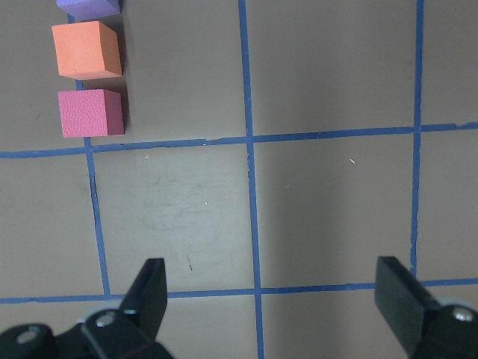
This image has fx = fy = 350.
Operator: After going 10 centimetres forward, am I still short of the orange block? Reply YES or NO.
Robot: YES
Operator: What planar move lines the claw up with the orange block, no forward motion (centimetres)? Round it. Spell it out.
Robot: twenty-two centimetres left / fourteen centimetres up
